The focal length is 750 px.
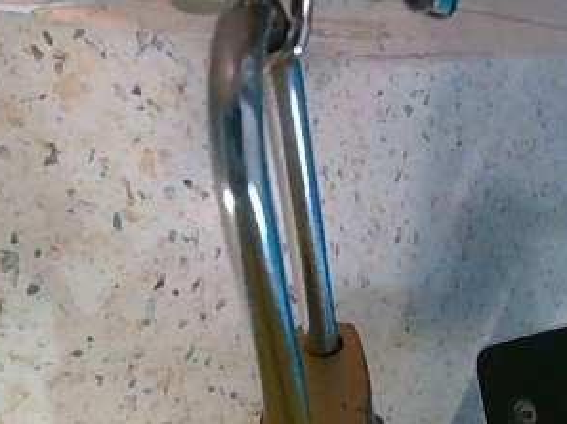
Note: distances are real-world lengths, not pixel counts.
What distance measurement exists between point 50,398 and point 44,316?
0.014m

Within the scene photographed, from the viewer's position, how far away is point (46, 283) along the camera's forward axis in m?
0.120

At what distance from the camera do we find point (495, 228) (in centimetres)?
25.0

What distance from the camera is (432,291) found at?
8.62 inches

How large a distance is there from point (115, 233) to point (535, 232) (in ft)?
0.637

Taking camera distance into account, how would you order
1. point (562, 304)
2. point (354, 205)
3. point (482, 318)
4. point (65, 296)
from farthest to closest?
1. point (562, 304)
2. point (482, 318)
3. point (354, 205)
4. point (65, 296)

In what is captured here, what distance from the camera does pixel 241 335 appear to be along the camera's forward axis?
0.513ft

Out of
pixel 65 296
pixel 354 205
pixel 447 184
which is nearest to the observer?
pixel 65 296

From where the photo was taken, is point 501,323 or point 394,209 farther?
point 501,323

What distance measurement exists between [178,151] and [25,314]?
40mm

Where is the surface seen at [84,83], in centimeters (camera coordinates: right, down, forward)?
(-3.2, -2.1, 12.3)

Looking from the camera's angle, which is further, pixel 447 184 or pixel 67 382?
pixel 447 184

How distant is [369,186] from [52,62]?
0.094m

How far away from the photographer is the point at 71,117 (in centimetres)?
12.1

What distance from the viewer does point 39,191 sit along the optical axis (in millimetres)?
118

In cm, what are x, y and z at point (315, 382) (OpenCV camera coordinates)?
(0.4, 2.1, 9.1)

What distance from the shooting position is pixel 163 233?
0.452 feet

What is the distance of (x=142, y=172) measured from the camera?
0.133 metres

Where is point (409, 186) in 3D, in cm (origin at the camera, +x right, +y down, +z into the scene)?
(3.5, -0.7, 20.5)

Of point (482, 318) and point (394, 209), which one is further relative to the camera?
point (482, 318)

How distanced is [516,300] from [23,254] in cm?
20.0

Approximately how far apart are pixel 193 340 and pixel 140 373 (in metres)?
0.014

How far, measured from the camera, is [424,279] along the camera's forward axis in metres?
0.215
